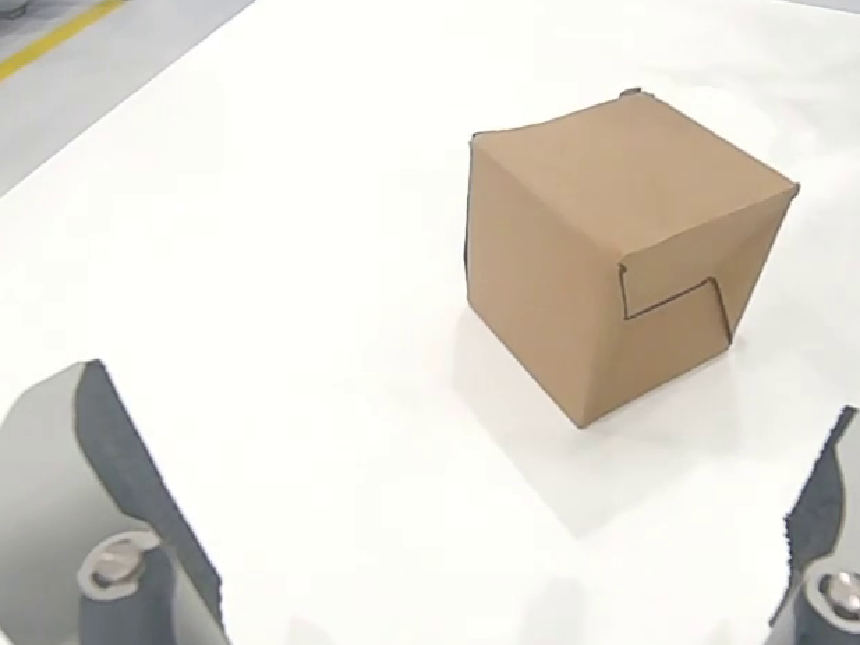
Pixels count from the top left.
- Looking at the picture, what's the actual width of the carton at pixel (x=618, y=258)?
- 12.0 cm.
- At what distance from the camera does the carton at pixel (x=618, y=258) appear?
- 20.0 cm.
